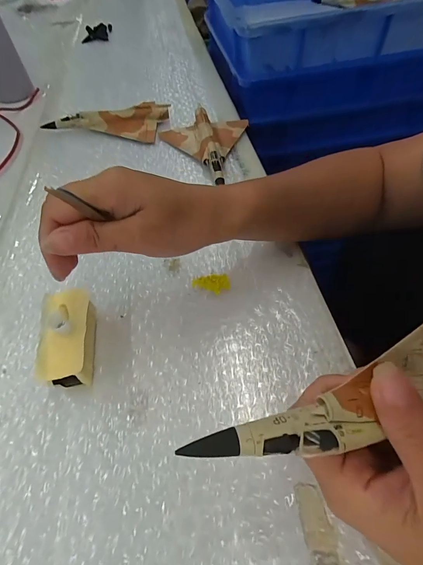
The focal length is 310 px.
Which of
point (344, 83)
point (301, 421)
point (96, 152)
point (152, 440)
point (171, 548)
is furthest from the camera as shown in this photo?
point (344, 83)

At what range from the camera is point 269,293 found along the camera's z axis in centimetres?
26.1

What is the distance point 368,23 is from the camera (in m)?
0.422

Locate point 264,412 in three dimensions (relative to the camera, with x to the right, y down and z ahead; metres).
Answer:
(0.035, 0.086, 0.202)

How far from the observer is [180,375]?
223 millimetres

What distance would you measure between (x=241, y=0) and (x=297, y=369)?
0.771 metres

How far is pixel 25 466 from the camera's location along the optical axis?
19.1cm

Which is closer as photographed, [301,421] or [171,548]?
[301,421]

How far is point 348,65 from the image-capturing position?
46.6 cm

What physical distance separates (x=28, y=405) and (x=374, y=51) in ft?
2.011

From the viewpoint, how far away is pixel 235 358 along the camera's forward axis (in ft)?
0.748

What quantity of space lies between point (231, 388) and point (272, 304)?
3.05 inches

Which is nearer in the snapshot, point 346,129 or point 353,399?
point 353,399

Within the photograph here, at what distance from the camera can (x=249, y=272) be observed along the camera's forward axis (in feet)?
0.909

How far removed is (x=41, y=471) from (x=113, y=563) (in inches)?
2.66

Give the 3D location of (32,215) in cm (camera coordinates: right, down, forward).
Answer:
(-19.8, -7.4, 33.9)

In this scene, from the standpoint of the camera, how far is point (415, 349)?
5.52 inches

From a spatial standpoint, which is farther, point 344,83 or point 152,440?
point 344,83

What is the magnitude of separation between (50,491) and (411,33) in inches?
26.39

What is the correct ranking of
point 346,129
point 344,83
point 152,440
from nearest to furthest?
point 152,440 < point 344,83 < point 346,129

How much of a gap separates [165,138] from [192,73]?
210 mm

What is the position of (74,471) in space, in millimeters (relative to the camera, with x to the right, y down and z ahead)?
(-84, 116, 188)

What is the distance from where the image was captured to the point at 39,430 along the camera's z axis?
0.670 feet
